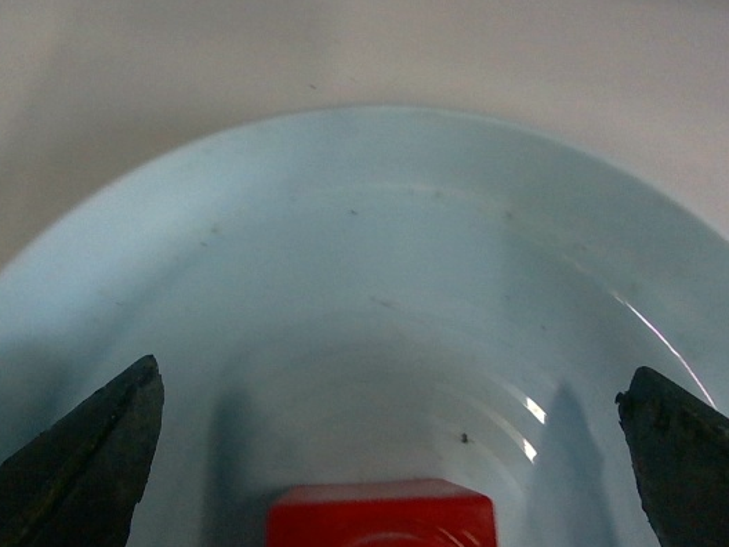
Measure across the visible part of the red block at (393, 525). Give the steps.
Real size: about 4.0 cm
Edge pixels: (268, 525), (493, 525)
Size in pixels = 493 - 268 = 225 px
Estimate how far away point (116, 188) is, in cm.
11.6
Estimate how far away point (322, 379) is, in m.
0.12
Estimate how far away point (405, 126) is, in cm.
12.4
